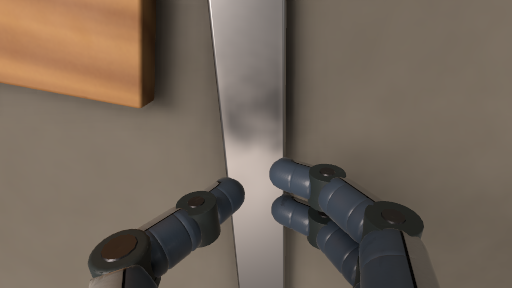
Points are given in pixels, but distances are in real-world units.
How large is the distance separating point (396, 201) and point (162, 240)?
15.3cm

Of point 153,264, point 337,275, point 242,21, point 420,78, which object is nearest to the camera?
point 153,264

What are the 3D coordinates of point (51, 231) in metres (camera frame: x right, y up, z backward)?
(-0.154, -0.066, -0.188)

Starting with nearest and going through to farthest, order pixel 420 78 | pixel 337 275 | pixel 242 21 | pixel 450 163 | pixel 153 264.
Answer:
1. pixel 153 264
2. pixel 242 21
3. pixel 420 78
4. pixel 450 163
5. pixel 337 275

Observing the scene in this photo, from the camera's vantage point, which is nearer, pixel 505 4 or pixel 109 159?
pixel 505 4

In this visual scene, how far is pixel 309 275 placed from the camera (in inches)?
7.91

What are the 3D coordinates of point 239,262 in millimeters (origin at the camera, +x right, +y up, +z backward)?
(-12, -83, -176)

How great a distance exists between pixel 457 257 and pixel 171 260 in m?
0.214

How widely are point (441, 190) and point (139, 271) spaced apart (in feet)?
0.594

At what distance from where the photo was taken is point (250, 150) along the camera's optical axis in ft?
0.457

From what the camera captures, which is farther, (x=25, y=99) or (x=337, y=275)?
(x=337, y=275)

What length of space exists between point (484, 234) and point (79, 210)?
0.950ft

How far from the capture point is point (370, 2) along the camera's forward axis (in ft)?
0.398

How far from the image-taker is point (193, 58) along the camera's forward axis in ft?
0.440

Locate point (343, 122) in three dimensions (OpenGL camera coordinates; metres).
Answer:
(0.051, 0.013, -0.147)

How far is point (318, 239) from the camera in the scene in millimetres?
97

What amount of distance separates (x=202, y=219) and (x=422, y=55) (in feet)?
0.443

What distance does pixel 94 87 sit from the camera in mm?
124

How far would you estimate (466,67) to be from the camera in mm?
133

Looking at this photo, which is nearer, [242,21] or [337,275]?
[242,21]

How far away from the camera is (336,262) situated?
3.46 inches

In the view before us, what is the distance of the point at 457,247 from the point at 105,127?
0.257m

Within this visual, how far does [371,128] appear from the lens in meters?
0.148
